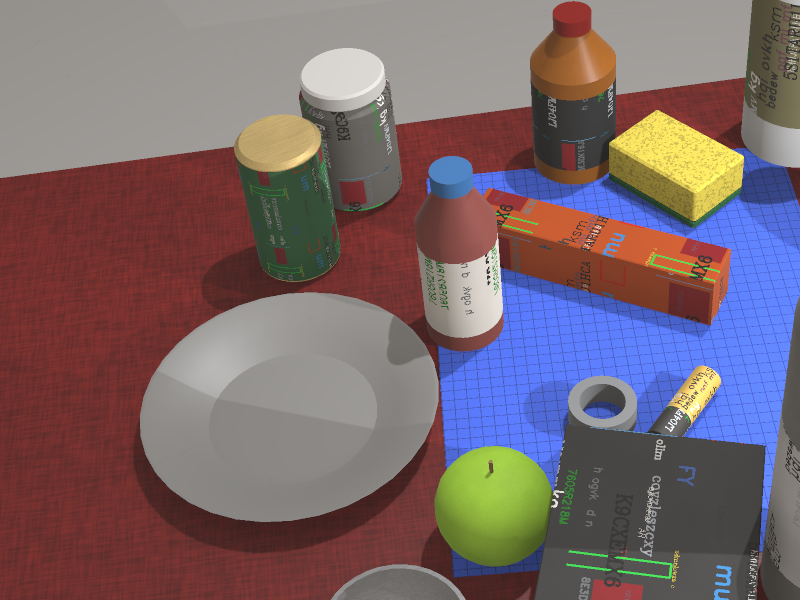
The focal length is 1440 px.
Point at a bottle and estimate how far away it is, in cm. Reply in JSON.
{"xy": [573, 98], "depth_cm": 112.7}
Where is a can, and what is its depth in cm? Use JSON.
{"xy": [288, 197], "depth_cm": 107.4}
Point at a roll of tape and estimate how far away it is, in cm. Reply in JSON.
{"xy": [603, 393], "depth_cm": 101.6}
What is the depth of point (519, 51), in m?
2.86
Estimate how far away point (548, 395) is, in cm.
103.1
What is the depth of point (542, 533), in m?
0.90
